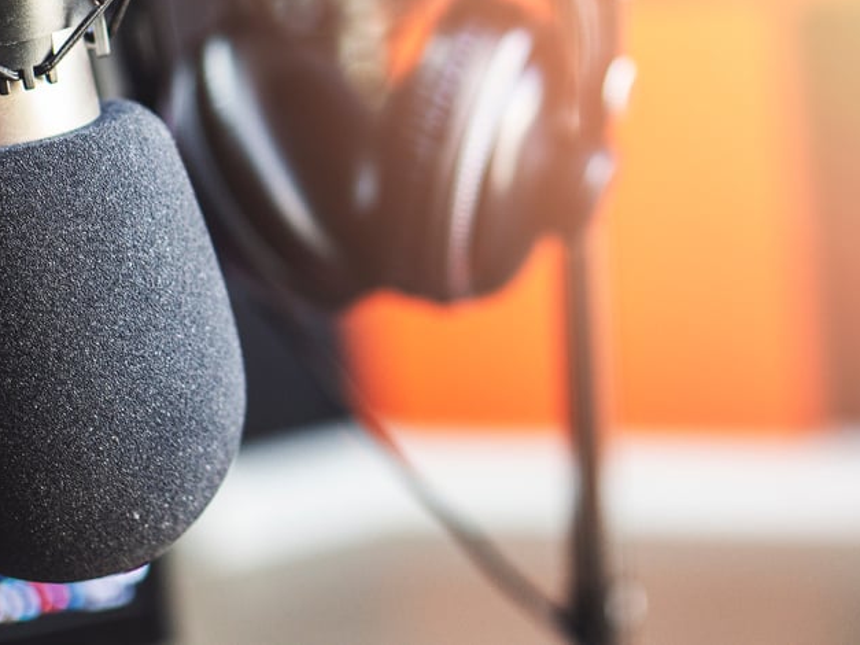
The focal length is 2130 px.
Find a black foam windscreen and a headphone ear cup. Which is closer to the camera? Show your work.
Black foam windscreen: pixel (48, 346), depth ≈ 46.9 cm
Headphone ear cup: pixel (469, 153), depth ≈ 65.2 cm
Depths: 46.9 < 65.2
Closer to the camera: black foam windscreen
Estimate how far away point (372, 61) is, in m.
0.750
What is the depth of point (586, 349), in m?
0.799
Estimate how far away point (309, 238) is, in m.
0.702
